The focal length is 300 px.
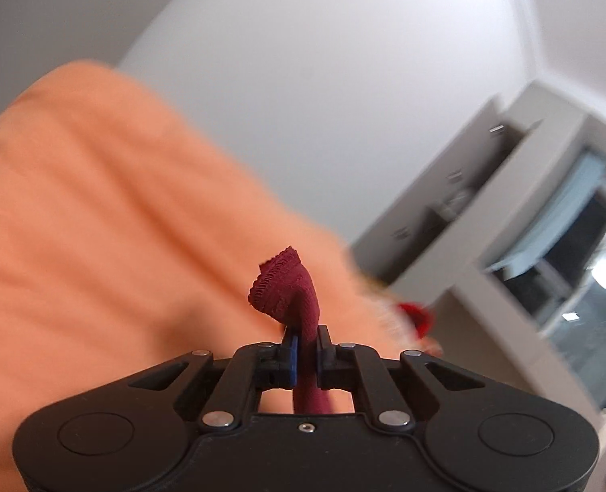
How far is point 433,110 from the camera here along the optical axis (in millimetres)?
1564

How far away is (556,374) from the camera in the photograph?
1085 mm

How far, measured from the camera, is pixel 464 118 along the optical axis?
66.15 inches

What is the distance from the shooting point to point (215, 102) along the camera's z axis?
1.14m

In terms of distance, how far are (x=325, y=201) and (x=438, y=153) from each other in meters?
0.85

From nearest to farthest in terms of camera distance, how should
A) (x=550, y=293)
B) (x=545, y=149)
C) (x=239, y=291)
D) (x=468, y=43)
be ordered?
(x=239, y=291), (x=468, y=43), (x=545, y=149), (x=550, y=293)

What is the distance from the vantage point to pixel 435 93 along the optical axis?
1.48 m

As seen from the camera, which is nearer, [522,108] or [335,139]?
[335,139]

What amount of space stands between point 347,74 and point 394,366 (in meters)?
1.46

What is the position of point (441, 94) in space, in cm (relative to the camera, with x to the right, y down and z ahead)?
(81.3, -92.7, 150.2)

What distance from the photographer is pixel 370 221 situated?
1.94 m

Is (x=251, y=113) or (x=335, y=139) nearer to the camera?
(x=251, y=113)

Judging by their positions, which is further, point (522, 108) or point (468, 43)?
point (522, 108)

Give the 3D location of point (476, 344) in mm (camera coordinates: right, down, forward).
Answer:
(1272, 702, 1854)

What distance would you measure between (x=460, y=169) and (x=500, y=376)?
1.53m

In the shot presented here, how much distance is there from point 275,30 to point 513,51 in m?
1.74

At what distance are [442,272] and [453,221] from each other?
39.6cm

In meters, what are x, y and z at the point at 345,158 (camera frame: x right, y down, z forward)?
(0.229, -0.474, 1.572)

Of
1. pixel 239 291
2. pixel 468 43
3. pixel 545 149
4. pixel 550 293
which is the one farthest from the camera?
pixel 550 293

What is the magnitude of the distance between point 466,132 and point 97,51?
2.14m

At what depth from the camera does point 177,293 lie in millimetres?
235

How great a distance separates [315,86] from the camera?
49.33 inches

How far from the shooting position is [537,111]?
5.327ft
